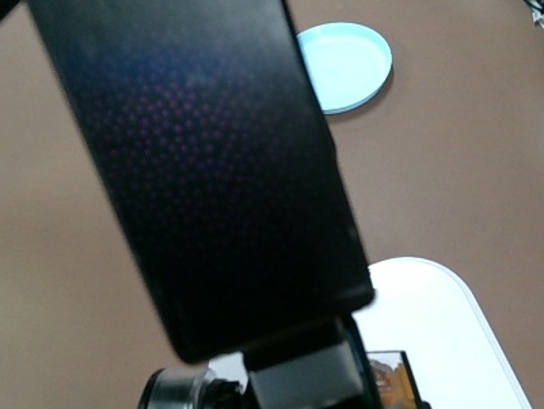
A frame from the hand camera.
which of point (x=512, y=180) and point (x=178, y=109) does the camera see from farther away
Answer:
Point (x=512, y=180) is the more distant one.
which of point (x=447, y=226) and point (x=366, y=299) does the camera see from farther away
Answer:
Point (x=447, y=226) is the more distant one.
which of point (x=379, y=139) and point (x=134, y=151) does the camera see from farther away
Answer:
Point (x=379, y=139) is the more distant one.
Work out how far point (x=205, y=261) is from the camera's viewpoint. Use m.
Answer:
0.096 meters or so.
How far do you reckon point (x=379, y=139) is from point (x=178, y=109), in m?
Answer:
That's roughly 0.665 meters.
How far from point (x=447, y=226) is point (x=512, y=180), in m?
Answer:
Just about 0.107 meters.
